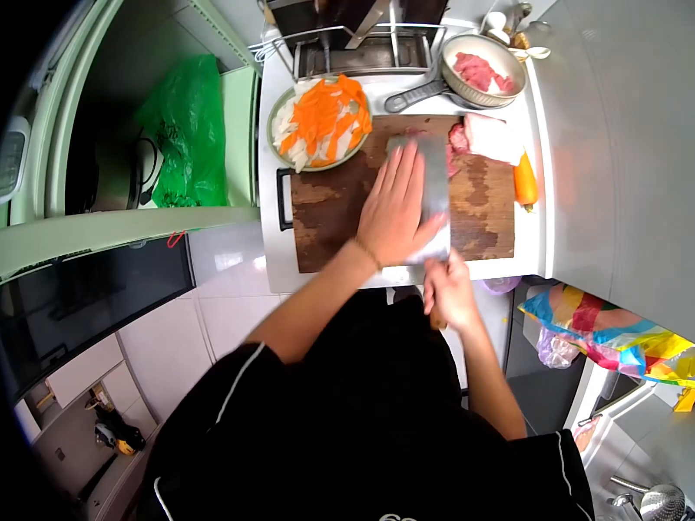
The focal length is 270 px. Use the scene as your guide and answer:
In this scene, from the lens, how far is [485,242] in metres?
0.486

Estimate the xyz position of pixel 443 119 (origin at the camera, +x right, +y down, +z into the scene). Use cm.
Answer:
(17.7, -27.8, 44.8)

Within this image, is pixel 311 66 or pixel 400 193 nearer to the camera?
pixel 400 193

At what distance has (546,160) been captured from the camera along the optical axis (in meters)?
0.418

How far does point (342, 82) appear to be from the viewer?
0.429 m

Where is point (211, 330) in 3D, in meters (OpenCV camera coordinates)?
(-0.895, 0.440, 1.537)

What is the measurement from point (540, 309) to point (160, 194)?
967 millimetres

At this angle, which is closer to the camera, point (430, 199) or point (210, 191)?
point (430, 199)

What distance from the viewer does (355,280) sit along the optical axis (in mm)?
354

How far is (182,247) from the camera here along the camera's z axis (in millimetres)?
1349

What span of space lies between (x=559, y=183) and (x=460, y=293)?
0.389 metres

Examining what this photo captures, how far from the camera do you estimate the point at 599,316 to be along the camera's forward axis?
11.57 inches

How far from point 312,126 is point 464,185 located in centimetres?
30.4

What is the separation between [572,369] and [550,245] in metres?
0.553

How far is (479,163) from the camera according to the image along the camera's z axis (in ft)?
1.487

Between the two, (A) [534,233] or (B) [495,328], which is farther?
(B) [495,328]

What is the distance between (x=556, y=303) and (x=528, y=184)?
0.875 ft

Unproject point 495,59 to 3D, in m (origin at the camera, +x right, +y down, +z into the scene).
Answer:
(0.270, -0.408, 0.360)

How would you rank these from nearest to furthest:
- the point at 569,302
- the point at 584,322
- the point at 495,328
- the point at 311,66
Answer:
the point at 584,322 < the point at 569,302 < the point at 311,66 < the point at 495,328

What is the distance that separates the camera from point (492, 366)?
1.063 feet

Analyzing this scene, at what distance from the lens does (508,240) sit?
48.0cm

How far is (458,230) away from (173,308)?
4.929ft

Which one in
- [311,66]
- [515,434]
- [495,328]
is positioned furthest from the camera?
[495,328]
